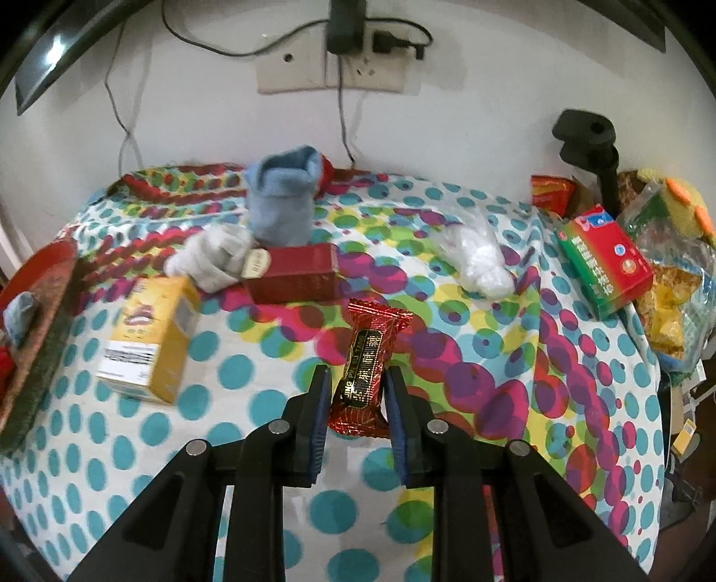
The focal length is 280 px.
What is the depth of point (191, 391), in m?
0.14
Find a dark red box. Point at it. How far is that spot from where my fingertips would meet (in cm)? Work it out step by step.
Where the fingertips would meet: pixel (360, 378), depth ≈ 12.9 cm
Dark red box: pixel (293, 273), depth ≈ 17.0 cm
Ahead = object depth - fingertip depth = 17.0 - 12.9 = 4.1 cm
Right of the fingertips ≈ -4.2 cm
Down from the fingertips ≈ -5.5 cm
Straight-line distance = sqrt(ahead^2 + right^2 + down^2) = sqrt(4.1^2 + (-4.2)^2 + (-5.5)^2) = 8.0 cm
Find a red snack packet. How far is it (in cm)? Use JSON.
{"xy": [365, 372], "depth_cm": 11.2}
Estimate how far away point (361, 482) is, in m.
0.12
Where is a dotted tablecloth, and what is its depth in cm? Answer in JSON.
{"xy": [251, 367], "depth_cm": 15.6}
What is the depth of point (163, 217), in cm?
26.9
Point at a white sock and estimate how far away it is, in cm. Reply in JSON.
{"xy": [215, 255], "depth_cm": 17.2}
